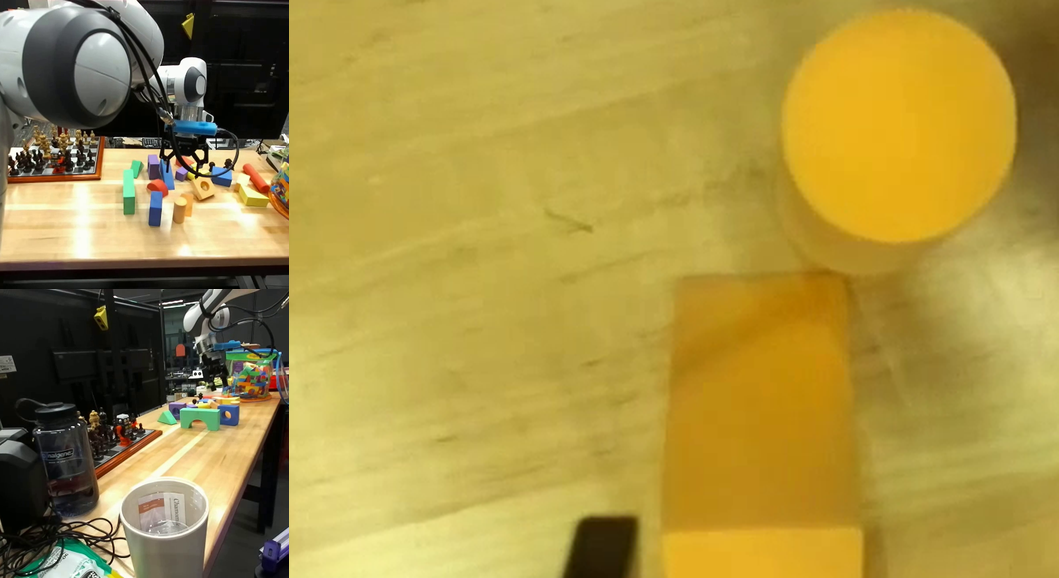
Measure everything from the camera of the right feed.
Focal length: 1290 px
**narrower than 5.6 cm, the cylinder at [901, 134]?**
yes

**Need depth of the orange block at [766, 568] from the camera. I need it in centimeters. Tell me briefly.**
Looking through the camera, the orange block at [766, 568] is about 24.1 cm away.

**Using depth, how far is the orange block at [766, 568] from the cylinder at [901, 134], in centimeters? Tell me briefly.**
The 3D distance between the orange block at [766, 568] and the cylinder at [901, 134] comes to 8.4 cm.

